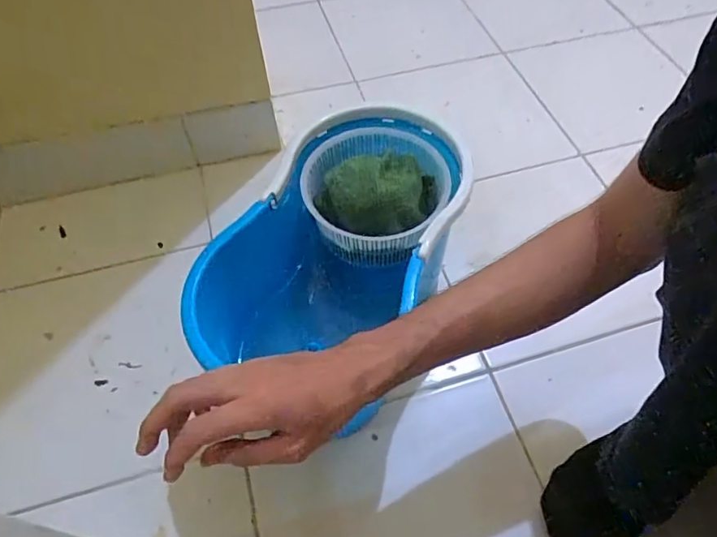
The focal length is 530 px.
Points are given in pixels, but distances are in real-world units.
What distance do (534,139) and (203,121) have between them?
0.580 metres

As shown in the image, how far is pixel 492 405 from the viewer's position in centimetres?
61.7

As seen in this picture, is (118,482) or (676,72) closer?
(118,482)

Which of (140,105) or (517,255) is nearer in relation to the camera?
(517,255)

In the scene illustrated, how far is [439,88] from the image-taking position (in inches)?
36.59

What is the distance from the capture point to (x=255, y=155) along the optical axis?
0.864m

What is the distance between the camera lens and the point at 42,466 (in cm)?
60.2

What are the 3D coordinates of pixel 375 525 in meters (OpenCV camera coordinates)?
(0.019, 0.264, 0.556)

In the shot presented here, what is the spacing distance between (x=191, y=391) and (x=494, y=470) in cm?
36.4

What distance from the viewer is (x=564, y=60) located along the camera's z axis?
3.390 feet

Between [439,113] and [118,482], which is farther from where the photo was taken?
[439,113]

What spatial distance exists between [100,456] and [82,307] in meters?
0.197

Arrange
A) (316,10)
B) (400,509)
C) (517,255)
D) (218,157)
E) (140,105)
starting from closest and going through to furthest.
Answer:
(517,255), (400,509), (140,105), (218,157), (316,10)

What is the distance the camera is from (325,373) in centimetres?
38.6

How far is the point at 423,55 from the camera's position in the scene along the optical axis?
3.260ft

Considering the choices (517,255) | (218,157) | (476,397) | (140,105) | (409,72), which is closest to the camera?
(517,255)

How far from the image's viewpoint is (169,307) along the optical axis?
692 mm

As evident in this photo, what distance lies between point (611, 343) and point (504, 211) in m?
0.281

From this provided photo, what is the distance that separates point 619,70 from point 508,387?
0.803 meters

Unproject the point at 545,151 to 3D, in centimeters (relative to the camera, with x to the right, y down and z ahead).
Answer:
(34.9, -21.9, 97.2)

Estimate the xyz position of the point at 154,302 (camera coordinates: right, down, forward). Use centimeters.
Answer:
(-26.1, 4.3, 70.1)

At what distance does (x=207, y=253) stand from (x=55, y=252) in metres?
0.381

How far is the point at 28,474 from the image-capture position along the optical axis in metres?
0.596
